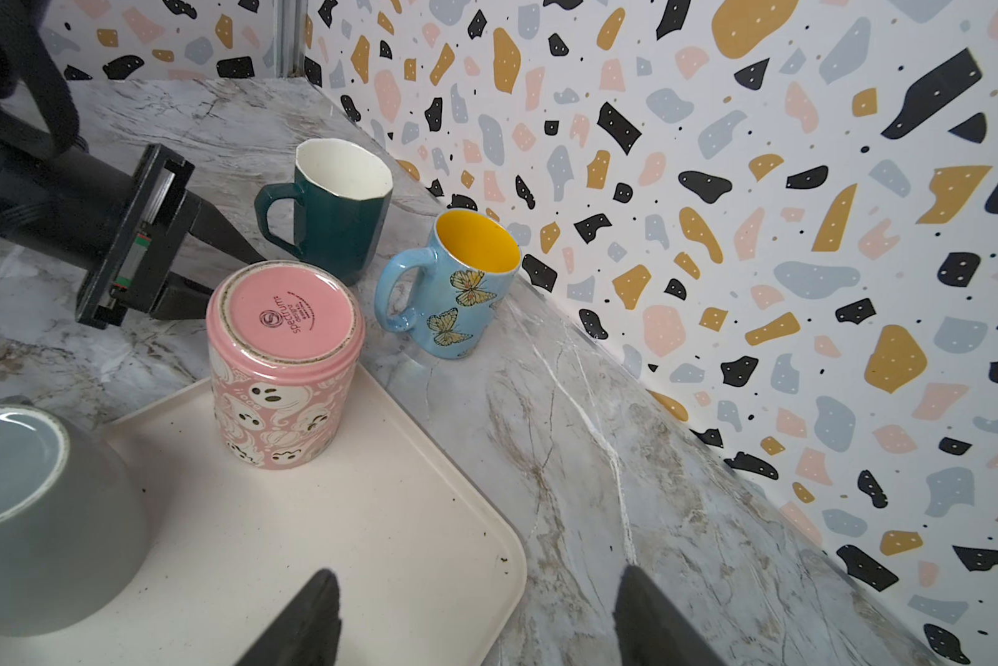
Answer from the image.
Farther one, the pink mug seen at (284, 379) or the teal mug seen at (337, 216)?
teal mug

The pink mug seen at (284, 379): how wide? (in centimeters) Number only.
8.2

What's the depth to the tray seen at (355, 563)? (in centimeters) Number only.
28.9

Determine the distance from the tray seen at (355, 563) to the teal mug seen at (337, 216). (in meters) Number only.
0.254

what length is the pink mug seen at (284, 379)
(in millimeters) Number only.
135

